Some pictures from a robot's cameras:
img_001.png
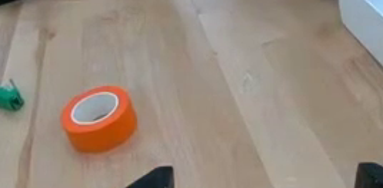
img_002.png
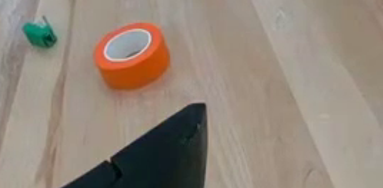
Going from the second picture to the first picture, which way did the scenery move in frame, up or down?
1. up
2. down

2

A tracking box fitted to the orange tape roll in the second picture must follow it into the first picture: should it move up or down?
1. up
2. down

2

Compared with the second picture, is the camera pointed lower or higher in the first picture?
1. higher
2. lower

1

